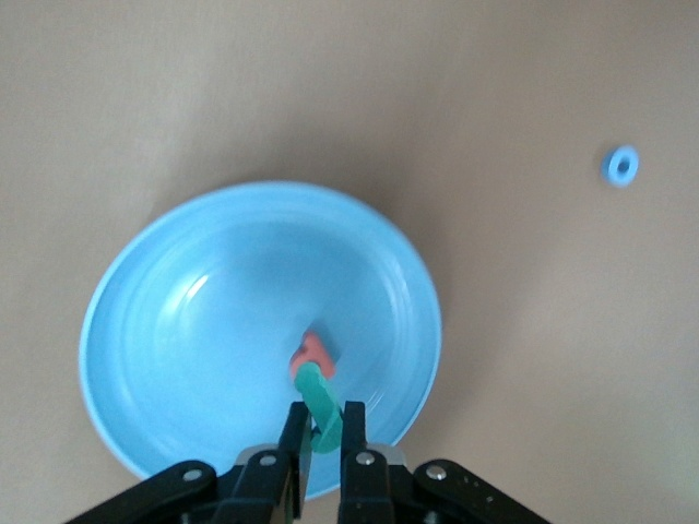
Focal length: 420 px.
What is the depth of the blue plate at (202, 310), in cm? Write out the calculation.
Real size ≈ 19.1 cm
Opposite edges: (80, 354), (434, 294)
Size in pixels = √((434 − 80)² + (354 − 294)²) = 359 px
Depth = focal length × real size ÷ size in pixels = 420 × 19.1 ÷ 359 = 22.3 cm
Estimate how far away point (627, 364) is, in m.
0.344
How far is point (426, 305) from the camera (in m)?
0.257
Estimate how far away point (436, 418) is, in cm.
30.7
